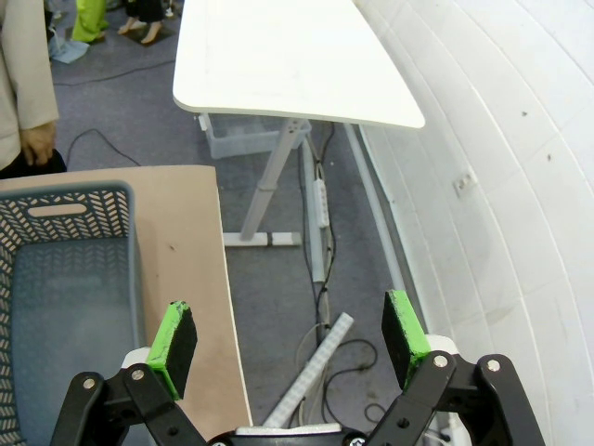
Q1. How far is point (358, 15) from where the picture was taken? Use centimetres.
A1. Approx. 96.6 cm

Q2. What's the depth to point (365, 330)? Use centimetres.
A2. Approx. 146.5 cm

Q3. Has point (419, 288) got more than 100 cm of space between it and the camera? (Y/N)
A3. Y

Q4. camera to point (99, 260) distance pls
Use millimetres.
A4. Approx. 407 mm

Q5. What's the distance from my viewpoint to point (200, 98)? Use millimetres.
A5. Approx. 596 mm

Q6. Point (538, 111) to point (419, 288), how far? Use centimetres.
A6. Approx. 96.8 cm

